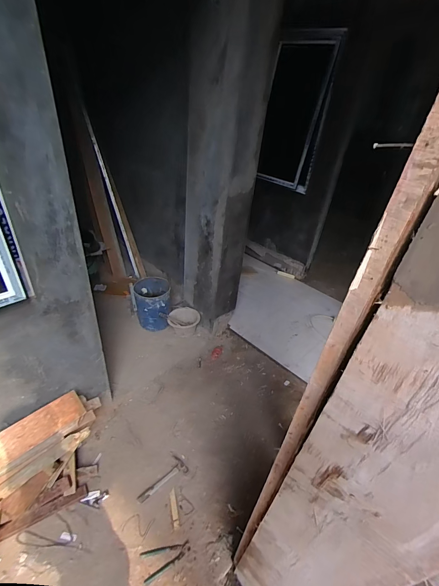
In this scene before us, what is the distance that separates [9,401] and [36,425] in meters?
0.187

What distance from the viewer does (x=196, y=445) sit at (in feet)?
5.872

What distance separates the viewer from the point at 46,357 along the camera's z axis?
130.6 cm

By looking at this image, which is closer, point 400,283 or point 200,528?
point 400,283

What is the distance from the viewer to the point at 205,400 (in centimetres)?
204.1

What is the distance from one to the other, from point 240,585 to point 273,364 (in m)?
1.356

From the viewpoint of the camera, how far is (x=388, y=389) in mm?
458

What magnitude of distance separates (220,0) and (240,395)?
7.535ft

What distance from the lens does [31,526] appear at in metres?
1.321

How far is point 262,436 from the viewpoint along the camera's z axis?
1996mm

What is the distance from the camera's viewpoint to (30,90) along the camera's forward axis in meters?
0.979

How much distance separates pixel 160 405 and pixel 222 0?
229.2 cm

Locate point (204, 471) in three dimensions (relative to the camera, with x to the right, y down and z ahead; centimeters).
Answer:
(-8.9, 103.1, 167.3)

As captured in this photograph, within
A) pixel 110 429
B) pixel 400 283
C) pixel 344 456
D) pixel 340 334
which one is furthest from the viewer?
pixel 110 429

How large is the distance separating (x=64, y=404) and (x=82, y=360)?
0.707 feet

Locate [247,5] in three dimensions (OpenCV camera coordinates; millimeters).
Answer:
(130, -1315, 1352)

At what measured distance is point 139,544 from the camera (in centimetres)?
136.1

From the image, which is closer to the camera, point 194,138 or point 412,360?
point 412,360

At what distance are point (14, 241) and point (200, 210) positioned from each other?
1.243 metres

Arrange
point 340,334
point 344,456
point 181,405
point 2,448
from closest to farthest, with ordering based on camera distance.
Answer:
point 340,334 < point 344,456 < point 2,448 < point 181,405

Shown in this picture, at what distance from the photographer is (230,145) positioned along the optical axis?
1.715 metres

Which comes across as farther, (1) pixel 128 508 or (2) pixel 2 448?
(1) pixel 128 508

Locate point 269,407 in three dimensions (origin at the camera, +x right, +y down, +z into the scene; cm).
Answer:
(35.9, 83.0, 209.3)
